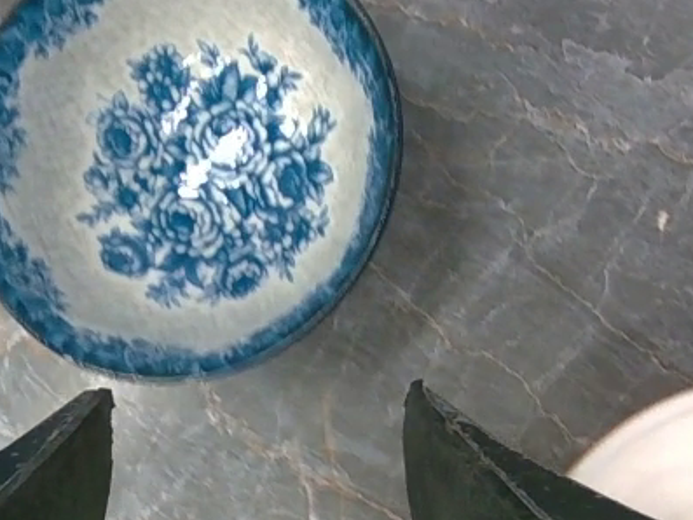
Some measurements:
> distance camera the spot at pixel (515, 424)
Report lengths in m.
I'd estimate 0.229 m.
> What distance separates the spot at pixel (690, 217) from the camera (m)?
About 0.230 m from the camera.
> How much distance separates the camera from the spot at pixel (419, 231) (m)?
Maybe 0.238 m.
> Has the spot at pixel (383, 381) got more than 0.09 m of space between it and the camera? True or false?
True
